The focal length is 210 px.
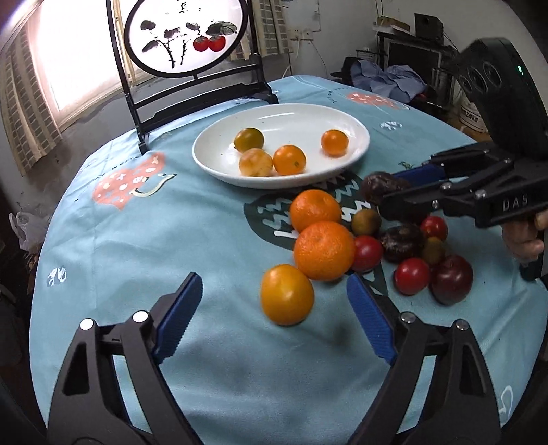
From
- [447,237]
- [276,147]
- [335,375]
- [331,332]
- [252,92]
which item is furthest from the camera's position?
[252,92]

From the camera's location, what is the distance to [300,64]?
1061 mm

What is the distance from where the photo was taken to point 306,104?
1.172 feet

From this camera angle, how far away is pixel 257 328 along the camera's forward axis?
137 millimetres

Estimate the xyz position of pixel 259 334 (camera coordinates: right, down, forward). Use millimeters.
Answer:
(-10, 84, 133)

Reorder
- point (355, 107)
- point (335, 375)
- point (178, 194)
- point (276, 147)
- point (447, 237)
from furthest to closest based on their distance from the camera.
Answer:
point (355, 107), point (276, 147), point (178, 194), point (447, 237), point (335, 375)

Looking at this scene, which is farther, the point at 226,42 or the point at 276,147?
the point at 226,42

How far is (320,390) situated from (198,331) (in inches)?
3.89

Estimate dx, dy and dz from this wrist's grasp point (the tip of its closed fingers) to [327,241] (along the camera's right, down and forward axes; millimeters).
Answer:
(36, -18, 7)

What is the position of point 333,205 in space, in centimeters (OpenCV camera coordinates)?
(5.0, -0.9, 17.2)

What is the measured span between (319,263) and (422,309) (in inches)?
3.89

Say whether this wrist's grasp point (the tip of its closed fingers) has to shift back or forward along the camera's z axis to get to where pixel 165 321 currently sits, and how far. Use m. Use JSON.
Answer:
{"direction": "back", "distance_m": 0.063}

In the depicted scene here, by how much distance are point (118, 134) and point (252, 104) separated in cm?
84.1

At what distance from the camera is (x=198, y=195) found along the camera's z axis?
0.795 ft

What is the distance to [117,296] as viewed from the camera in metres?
0.156

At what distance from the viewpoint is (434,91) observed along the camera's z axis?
2.404ft

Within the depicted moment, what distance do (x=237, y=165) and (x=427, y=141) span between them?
335mm

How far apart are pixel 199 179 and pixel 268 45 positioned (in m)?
0.954

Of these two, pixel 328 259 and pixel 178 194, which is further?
pixel 178 194

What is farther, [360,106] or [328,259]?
[360,106]

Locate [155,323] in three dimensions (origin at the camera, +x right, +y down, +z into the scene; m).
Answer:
(-0.046, 0.042, 0.065)

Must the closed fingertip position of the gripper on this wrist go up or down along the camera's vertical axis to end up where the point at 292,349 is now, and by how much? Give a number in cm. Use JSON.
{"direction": "down", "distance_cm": 5.6}

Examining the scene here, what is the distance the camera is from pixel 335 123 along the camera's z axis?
1.077 ft

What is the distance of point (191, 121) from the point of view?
0.463 metres

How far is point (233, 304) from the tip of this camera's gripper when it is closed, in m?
0.050

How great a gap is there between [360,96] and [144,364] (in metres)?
0.612

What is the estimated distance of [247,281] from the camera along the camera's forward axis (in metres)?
0.165
